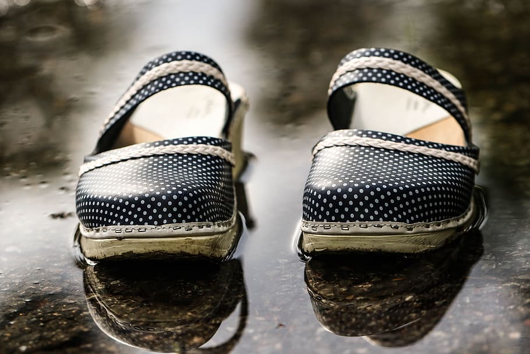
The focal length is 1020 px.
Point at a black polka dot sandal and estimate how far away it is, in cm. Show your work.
Pixel: (166, 165)
Endpoints: (131, 254), (207, 56)
Size in the image = √((207 - 131)² + (254 - 56)²) = 212 px
Physical size ≈ 12.6 cm
Distance = focal length · physical size / size in the image = 1020 · 12.6 / 212 = 60.6 cm
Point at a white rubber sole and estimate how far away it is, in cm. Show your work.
Pixel: (163, 245)
Endpoints: (81, 250), (238, 241)
Size in the image = √((238 - 81)² + (250 - 241)²) = 157 px
Physical size ≈ 9.0 cm
Distance = focal length · physical size / size in the image = 1020 · 9.0 / 157 = 58.5 cm
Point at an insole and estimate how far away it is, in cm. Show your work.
Pixel: (176, 115)
Endpoints: (122, 129), (225, 102)
Size in the image = √((225 - 122)² + (129 - 102)²) = 106 px
Physical size ≈ 7.7 cm
Distance = focal length · physical size / size in the image = 1020 · 7.7 / 106 = 74.1 cm
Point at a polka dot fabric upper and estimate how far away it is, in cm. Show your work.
Pixel: (384, 163)
Endpoints: (377, 221), (403, 53)
Size in the image = √((403 - 377)² + (221 - 53)²) = 170 px
Physical size ≈ 9.8 cm
Distance = focal length · physical size / size in the image = 1020 · 9.8 / 170 = 58.8 cm
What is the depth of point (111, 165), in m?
0.613
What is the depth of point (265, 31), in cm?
99.5
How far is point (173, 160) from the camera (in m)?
0.606
